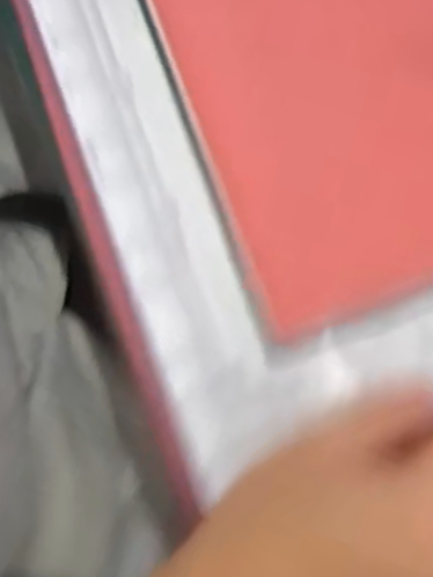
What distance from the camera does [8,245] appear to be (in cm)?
54.0

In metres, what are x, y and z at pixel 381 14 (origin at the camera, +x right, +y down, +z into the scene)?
(0.075, -0.126, 0.376)

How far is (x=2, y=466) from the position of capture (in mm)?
429

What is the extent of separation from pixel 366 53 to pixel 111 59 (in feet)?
0.374

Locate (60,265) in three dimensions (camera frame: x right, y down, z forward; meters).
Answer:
(-0.097, -0.015, 0.552)

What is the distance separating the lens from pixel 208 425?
35.2 centimetres

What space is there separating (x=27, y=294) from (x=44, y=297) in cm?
1.1

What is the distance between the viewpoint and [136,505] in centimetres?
54.6

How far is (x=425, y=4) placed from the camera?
0.377 meters

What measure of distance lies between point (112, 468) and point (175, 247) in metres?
0.225

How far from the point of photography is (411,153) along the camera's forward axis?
1.226ft

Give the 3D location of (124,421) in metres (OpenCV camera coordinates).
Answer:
(-0.057, 0.083, 0.555)

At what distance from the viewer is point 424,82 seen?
0.377 m

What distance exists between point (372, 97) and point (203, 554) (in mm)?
206

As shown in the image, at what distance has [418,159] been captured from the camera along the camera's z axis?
1.224ft

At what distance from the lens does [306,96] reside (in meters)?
0.375

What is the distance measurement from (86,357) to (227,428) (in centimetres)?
21.0
